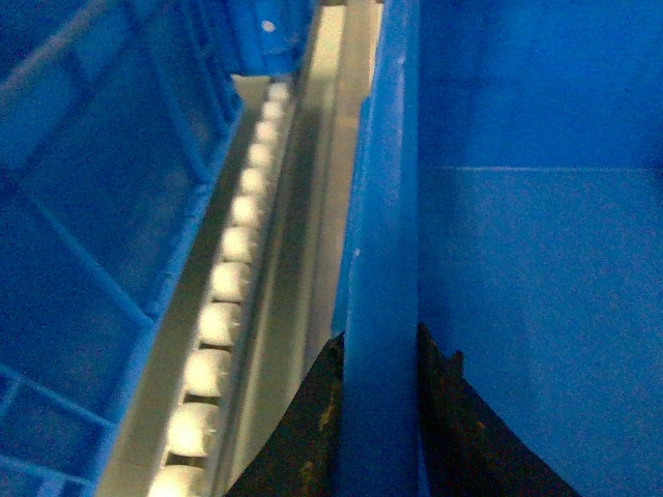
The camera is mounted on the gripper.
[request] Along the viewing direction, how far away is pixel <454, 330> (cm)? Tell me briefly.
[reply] Maybe 24.0 cm.
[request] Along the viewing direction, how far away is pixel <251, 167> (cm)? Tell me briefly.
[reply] Maybe 39.8 cm.
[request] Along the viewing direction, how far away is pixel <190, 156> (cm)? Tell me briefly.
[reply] Maybe 33.3 cm.
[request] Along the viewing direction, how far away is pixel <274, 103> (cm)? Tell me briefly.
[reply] Maybe 46.1 cm.
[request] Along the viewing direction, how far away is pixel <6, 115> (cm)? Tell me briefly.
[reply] Maybe 16.0 cm.
